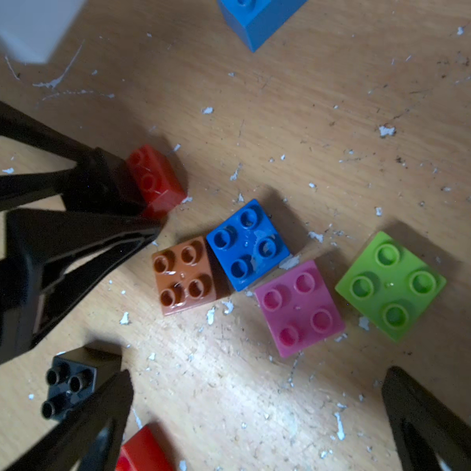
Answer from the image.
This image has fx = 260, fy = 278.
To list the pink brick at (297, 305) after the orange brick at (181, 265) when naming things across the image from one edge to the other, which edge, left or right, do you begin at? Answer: left
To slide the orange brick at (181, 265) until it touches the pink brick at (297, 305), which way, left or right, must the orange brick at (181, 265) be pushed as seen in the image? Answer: right
